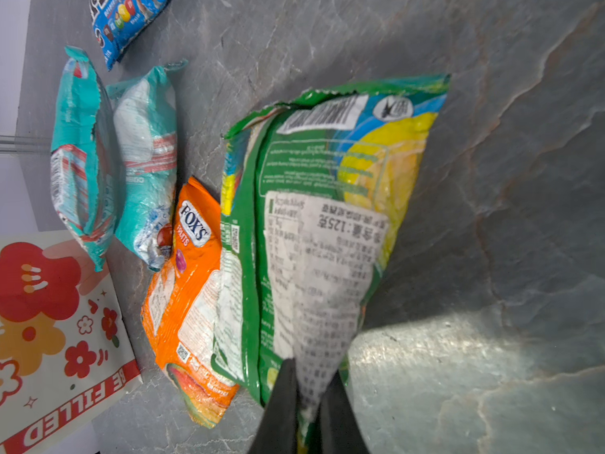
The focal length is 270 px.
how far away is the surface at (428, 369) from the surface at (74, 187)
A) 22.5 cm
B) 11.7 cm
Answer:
A
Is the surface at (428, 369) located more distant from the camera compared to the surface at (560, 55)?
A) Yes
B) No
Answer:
A
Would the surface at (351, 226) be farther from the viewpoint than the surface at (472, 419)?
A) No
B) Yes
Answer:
A
